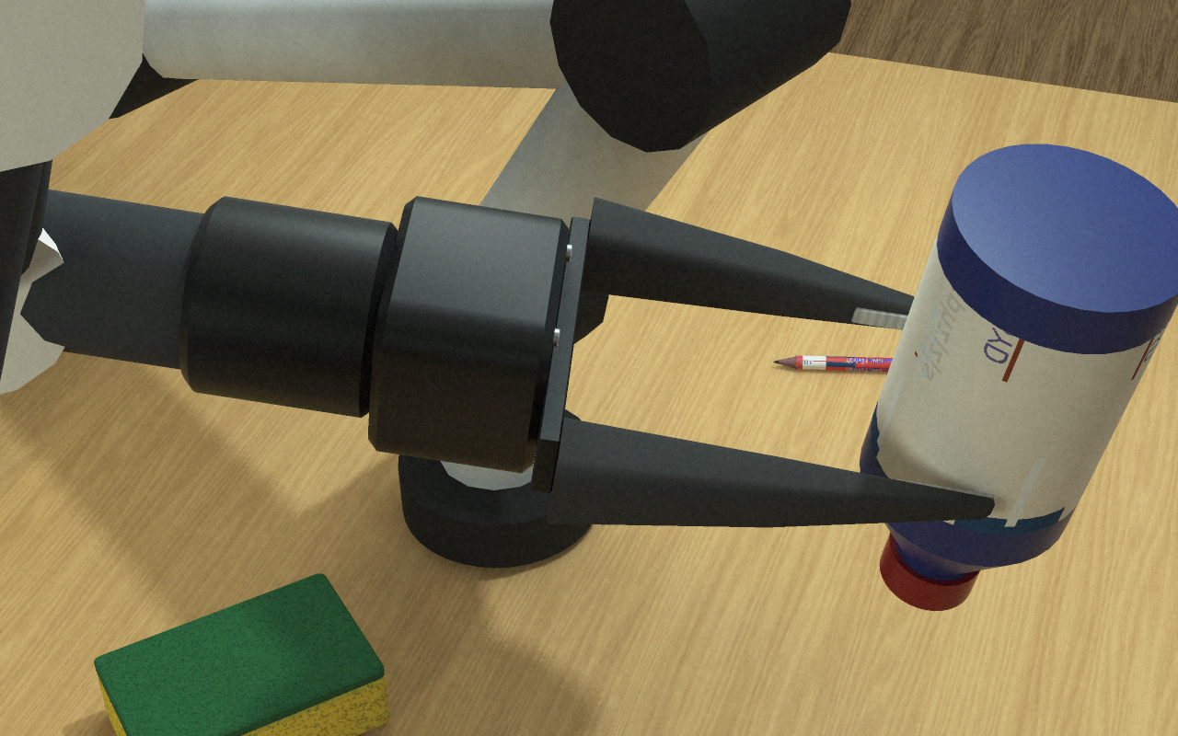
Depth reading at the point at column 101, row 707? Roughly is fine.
814mm.
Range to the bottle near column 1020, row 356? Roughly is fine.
471mm.
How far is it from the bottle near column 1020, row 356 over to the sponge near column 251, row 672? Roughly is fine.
421mm.
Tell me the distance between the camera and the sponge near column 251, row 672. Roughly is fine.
782mm.
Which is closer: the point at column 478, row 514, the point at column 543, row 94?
The point at column 478, row 514.
